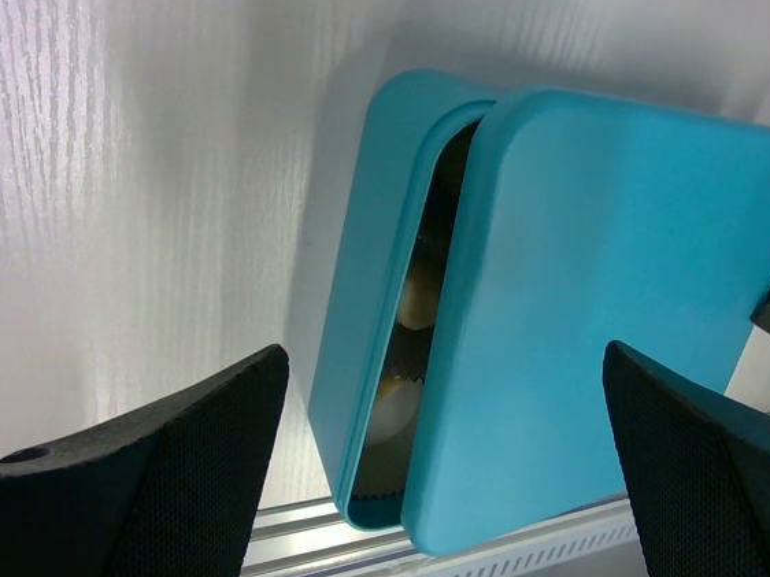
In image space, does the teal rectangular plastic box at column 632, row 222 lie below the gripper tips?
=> No.
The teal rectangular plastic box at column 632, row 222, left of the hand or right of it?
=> To center on the teal rectangular plastic box at column 632, row 222, the arm must translate right.
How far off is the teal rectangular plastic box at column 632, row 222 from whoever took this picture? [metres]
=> The depth at the teal rectangular plastic box at column 632, row 222 is 0.189 m.
